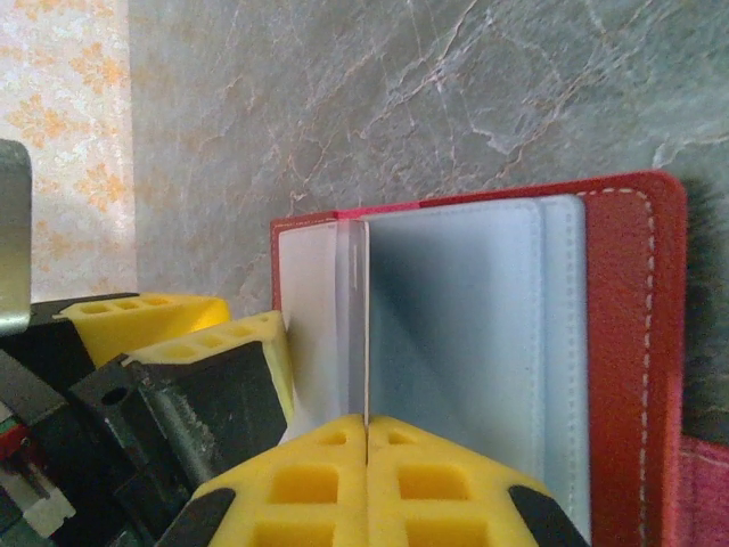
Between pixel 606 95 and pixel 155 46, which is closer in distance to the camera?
pixel 606 95

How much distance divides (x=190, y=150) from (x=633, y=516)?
31.7 cm

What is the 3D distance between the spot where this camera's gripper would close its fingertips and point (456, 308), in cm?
3.3

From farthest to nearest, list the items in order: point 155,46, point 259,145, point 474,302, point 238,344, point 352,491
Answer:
1. point 155,46
2. point 259,145
3. point 238,344
4. point 474,302
5. point 352,491

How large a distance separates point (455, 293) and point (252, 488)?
55 millimetres

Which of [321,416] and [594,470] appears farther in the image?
[321,416]

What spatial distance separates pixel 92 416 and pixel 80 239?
0.520 m

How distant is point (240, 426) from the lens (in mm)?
135

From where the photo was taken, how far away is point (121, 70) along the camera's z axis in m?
0.550

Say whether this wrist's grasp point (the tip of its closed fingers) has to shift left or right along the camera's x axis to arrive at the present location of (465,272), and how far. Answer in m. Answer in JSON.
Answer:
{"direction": "right", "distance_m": 0.020}

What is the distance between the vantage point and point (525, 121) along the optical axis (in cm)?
9.2

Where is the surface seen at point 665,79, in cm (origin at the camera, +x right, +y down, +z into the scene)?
(4.7, -3.0, 7.1)

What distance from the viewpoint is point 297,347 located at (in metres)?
0.160

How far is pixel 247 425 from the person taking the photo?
5.40 inches

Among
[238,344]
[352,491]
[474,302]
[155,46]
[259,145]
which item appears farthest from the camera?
[155,46]

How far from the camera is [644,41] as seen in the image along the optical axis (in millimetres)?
73

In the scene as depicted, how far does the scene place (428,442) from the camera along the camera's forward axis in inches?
3.04

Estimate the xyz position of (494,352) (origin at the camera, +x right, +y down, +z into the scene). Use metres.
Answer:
(0.025, 0.017, 0.089)

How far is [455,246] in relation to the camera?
96 millimetres

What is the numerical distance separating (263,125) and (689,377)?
0.611ft

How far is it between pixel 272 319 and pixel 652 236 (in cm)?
12.4

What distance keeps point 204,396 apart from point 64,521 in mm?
40

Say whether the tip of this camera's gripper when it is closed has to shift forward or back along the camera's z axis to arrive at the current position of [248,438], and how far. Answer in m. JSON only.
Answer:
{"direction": "forward", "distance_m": 0.045}

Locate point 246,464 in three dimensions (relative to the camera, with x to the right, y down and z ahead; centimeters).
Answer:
(-2.0, 3.1, 7.1)

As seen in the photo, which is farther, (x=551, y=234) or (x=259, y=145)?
(x=259, y=145)

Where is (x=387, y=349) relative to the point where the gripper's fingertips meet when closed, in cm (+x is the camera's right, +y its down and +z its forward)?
(0.5, -1.4, 2.5)

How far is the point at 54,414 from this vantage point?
0.336 ft
